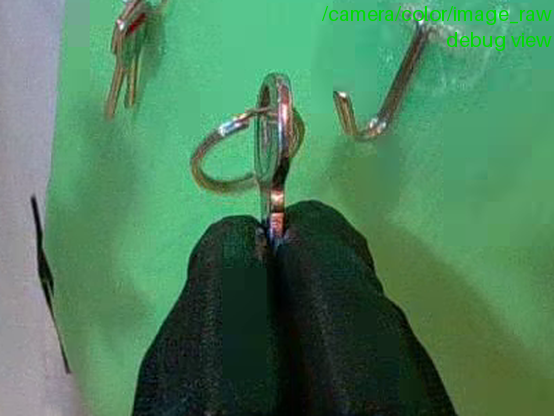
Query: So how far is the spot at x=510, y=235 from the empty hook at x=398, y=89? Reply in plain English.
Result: distance from the spot at x=510, y=235 to the empty hook at x=398, y=89 is roughly 3.3 cm
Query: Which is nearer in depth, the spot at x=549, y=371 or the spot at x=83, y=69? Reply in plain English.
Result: The spot at x=549, y=371 and the spot at x=83, y=69 differ in depth, and the closer of them is the spot at x=549, y=371.
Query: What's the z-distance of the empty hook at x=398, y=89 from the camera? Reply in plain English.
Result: The empty hook at x=398, y=89 lies at roughly 10.9 cm from the camera.
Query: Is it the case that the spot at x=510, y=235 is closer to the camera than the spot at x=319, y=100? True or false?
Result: True
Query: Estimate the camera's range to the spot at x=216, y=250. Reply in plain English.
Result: Seen from the camera, the spot at x=216, y=250 lies at a depth of 8.3 cm.
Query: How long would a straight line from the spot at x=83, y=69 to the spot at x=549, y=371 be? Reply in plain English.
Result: The spot at x=83, y=69 and the spot at x=549, y=371 are 22.0 cm apart.
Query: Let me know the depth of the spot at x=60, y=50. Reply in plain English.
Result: The estimated depth of the spot at x=60, y=50 from the camera is 27.6 cm.
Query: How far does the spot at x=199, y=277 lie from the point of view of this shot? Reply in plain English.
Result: Measured from the camera, the spot at x=199, y=277 is 7.7 cm away.
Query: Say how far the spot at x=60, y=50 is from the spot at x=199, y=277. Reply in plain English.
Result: The straight-line distance between the spot at x=60, y=50 and the spot at x=199, y=277 is 24.1 cm.
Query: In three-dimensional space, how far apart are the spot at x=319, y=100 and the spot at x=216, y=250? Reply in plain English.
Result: Taking depth into account, the spot at x=319, y=100 and the spot at x=216, y=250 are 5.8 cm apart.
